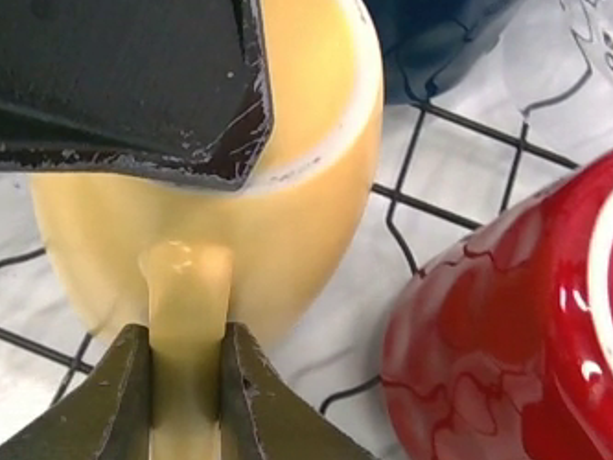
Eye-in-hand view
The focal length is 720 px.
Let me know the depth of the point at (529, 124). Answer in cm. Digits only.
26
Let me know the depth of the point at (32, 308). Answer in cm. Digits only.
21
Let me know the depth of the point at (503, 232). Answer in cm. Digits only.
17
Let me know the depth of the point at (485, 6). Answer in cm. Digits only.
21
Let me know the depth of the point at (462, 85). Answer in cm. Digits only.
27
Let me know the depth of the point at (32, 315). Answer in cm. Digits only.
21
